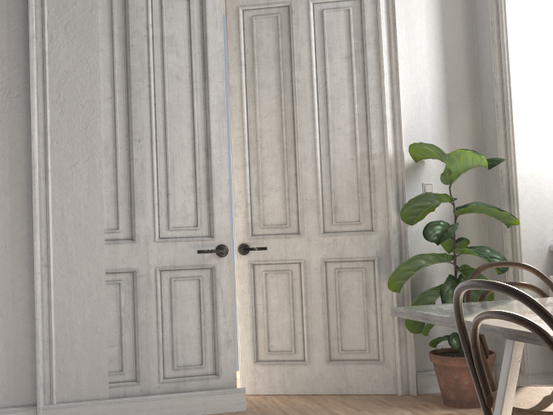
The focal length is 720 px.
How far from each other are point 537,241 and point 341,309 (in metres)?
1.32

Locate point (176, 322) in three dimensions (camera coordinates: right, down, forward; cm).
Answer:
(-62, 71, 443)

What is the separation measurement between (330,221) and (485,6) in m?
1.80

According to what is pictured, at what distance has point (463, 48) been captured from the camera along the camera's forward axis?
5.06 meters

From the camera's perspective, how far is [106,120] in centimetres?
438

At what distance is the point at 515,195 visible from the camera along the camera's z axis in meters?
4.70

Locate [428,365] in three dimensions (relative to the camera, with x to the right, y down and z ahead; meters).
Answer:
(1.00, 1.04, 4.85)

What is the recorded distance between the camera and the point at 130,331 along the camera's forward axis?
4.35m

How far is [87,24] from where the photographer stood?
4.34m

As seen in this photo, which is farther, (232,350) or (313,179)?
(313,179)

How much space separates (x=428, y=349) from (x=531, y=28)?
2208 mm

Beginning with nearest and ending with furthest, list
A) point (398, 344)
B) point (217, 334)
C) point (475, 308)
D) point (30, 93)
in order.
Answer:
point (475, 308) < point (30, 93) < point (217, 334) < point (398, 344)

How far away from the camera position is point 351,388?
190 inches

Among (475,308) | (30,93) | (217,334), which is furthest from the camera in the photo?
(217,334)

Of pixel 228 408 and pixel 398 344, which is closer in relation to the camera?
pixel 228 408

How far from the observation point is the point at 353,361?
4836 millimetres

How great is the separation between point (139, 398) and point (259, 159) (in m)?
1.77

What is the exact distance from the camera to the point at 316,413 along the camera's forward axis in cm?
433

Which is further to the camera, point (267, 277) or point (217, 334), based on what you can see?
point (267, 277)

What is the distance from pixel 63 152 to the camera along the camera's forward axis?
425cm

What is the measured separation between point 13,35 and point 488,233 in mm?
3344

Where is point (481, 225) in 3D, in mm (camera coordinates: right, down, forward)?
(1399, 124, 5022)

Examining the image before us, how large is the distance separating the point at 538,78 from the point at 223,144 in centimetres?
210
